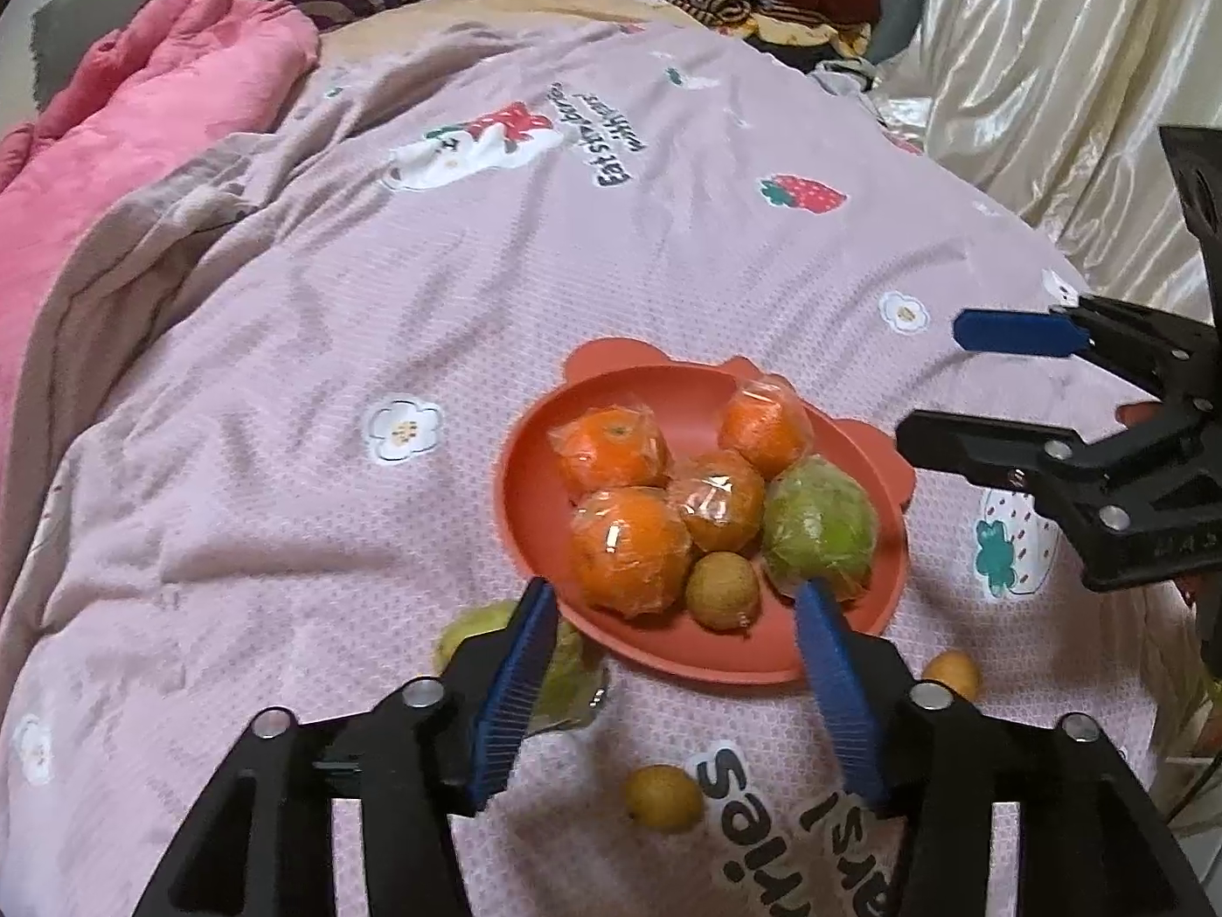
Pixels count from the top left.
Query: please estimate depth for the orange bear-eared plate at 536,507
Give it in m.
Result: 0.191 m
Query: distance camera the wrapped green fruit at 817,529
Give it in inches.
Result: 6.9 in
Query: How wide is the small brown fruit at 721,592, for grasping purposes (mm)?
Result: 27 mm
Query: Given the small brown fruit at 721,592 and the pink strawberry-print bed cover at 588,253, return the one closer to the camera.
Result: the small brown fruit
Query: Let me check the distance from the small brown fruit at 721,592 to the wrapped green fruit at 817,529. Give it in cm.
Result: 3.9 cm
